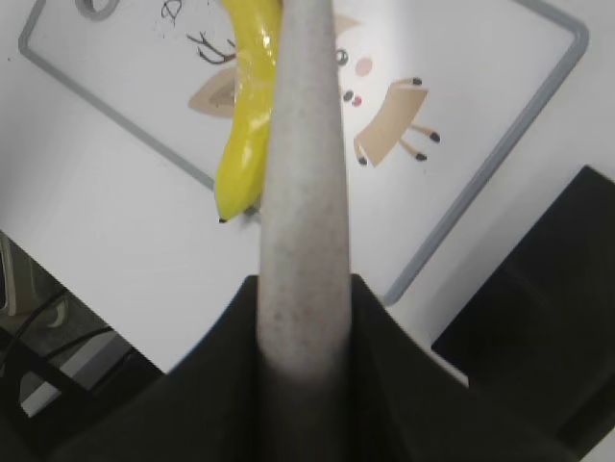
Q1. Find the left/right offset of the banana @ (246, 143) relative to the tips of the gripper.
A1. left: 35 mm

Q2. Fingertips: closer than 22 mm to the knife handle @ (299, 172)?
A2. no

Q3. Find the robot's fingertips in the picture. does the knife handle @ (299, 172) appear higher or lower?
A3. higher

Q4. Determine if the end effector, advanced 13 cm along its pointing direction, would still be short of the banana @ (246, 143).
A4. yes

